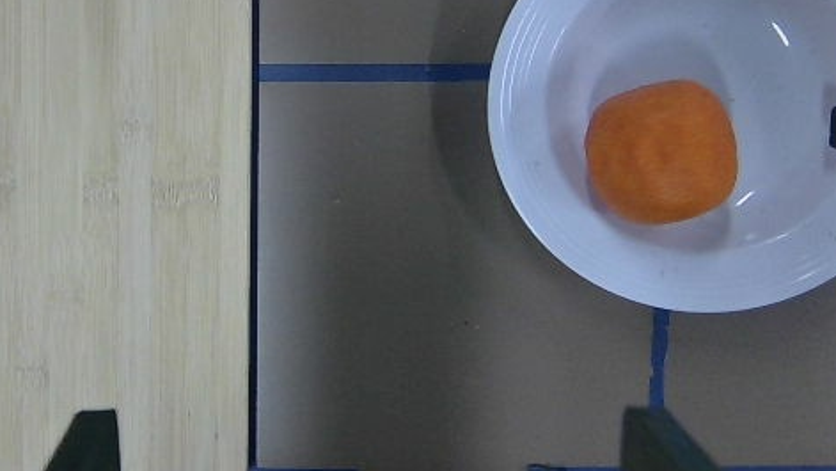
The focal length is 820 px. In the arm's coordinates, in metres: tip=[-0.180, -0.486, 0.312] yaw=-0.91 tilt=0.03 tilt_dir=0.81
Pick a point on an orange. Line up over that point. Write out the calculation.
Orange: at (659, 139)
Where the gripper would land: (324, 195)
Gap right in the picture ≈ 0.172 m
Gap up in the picture ≈ 0.034 m
Picture right, in the arm's axes = (cos(yaw), sin(yaw)) = (cos(-0.91), sin(-0.91)) = (0.614, -0.790)
Picture up, in the arm's axes = (-sin(yaw), cos(yaw)) = (0.790, 0.614)
Move = gap right × picture right + gap up × picture up = 0.172 × (0.614, -0.790) + 0.034 × (0.790, 0.614) = (0.132, -0.115) m
Target = tip + move = (-0.180, -0.486) + (0.132, -0.115) = (-0.048, -0.601) m
Distance to move = √(0.132² + (-0.115)²) = 0.175 m
Lined up before moving (within 0.02 m)? 0.175 ≥ 0.02, so no
